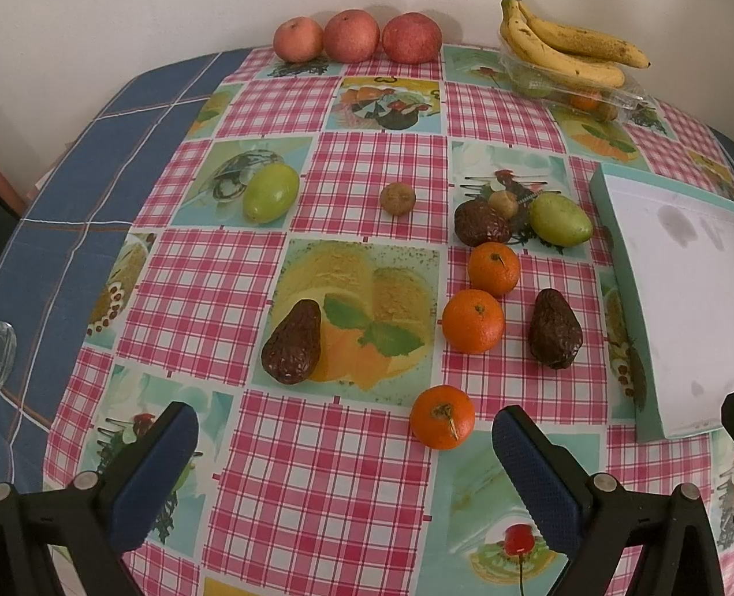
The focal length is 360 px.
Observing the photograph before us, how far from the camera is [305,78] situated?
0.361 meters

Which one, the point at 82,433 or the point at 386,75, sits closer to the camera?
the point at 82,433

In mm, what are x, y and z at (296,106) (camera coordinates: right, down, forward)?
(-71, -202, 329)

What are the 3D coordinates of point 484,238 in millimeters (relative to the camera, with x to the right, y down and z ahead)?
(78, -39, 225)

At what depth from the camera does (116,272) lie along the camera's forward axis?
25.4 centimetres

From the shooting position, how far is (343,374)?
0.683 ft

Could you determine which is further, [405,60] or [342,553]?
[405,60]

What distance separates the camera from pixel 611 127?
307 mm

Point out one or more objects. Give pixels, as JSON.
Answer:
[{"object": "tray", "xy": [707, 308]}]

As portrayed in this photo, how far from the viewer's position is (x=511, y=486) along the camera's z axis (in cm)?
17.0

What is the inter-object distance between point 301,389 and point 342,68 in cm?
38.3

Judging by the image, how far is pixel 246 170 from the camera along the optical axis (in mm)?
295

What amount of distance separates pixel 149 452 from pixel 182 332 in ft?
0.573

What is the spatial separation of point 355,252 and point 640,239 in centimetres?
24.5

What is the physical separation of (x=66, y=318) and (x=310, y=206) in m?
0.247

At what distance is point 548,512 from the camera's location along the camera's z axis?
0.222 ft

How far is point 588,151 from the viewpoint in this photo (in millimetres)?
280

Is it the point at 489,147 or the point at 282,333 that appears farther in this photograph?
the point at 489,147
